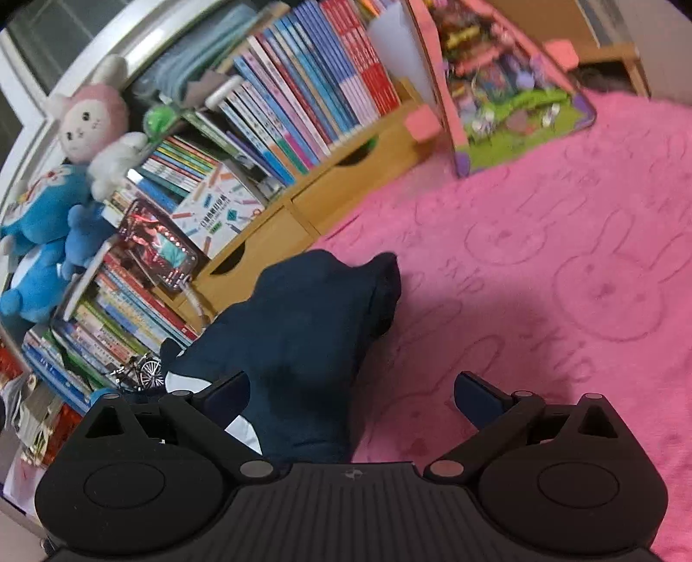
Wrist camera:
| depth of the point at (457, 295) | 0.212 metres. |
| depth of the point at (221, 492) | 0.047 metres. |
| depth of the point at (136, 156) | 0.408 metres. |
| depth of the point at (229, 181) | 0.396 metres. |
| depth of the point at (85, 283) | 0.413 metres. |
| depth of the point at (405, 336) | 0.218 metres. |
